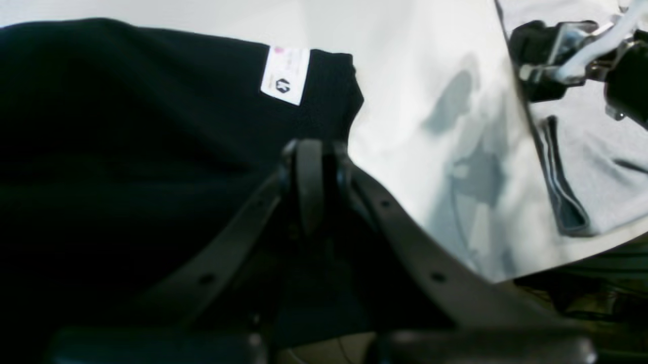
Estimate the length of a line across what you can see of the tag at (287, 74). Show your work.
Actual size ~ 3.4 cm
Edges: (264, 69), (306, 78)
Size in the image = sqrt((306 - 264)**2 + (78 - 69)**2) = 43 px
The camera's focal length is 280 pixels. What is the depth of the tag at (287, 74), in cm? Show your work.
Depth = focal length * actual size / size in the image = 280 * 3.4 / 43 = 22.1 cm
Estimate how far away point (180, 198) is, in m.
0.176
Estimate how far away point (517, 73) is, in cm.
34.4
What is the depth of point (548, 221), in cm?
30.6
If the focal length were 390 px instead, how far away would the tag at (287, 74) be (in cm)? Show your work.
Depth = focal length * actual size / size in the image = 390 * 3.4 / 43 = 30.8 cm
